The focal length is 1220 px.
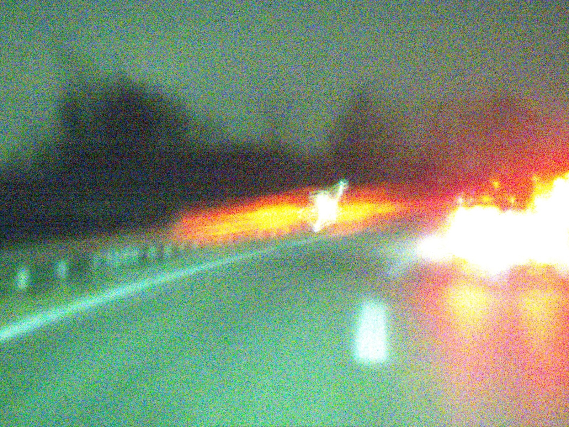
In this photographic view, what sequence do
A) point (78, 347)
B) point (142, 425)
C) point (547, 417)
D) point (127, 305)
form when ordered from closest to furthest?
1. point (142, 425)
2. point (547, 417)
3. point (78, 347)
4. point (127, 305)

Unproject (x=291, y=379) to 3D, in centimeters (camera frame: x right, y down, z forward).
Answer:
(6, 141, 1044)

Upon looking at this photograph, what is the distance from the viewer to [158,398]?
30.6 feet

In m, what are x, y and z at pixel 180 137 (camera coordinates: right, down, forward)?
(-3.20, -2.33, 37.57)

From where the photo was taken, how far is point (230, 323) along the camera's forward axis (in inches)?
580

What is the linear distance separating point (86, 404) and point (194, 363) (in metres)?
2.33

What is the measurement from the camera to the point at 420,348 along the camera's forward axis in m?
12.7

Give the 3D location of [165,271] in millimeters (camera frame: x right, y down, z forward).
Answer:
(-2187, 1061, 22344)

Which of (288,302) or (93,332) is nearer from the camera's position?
(93,332)

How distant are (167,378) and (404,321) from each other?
5810 millimetres

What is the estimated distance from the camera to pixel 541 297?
20.0 metres

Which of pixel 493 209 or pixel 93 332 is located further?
pixel 493 209

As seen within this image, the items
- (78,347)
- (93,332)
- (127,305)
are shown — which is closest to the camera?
(78,347)

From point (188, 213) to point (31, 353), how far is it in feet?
108

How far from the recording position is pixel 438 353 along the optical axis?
12482 millimetres

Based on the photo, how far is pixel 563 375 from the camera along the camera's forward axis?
11126 millimetres

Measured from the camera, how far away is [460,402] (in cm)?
937

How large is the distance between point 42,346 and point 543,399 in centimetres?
519

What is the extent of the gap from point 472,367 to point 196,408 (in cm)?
342

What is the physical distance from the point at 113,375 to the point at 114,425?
2380 millimetres

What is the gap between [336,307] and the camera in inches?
663

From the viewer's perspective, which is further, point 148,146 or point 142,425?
point 148,146

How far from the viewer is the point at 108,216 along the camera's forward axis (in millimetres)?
37811
